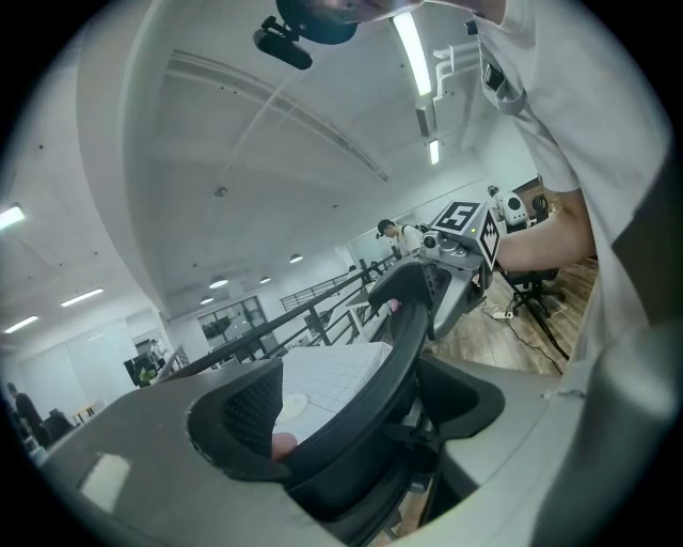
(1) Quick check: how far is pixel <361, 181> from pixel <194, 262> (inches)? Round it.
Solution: Around 216 in.
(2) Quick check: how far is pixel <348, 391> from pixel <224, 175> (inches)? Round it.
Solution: Around 131 in.
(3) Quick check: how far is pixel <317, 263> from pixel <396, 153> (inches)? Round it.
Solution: Around 175 in.
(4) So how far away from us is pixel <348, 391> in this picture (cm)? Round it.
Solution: Around 56 cm.
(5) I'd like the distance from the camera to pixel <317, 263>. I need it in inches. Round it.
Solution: Around 241 in.
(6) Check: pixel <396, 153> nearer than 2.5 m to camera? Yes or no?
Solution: No.
